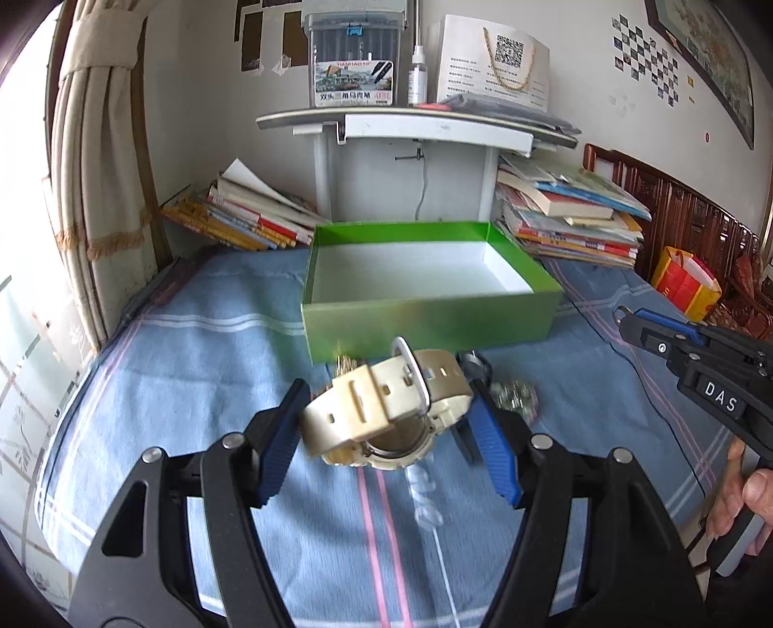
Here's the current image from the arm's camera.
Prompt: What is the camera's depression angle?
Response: approx. 38°

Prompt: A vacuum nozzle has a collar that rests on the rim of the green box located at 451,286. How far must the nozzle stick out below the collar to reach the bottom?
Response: approx. 6.9 cm

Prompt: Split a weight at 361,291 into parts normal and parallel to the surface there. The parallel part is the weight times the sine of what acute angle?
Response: approx. 4°

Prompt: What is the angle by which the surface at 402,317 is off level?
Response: approx. 89°

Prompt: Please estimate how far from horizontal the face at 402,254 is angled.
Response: approx. 49°

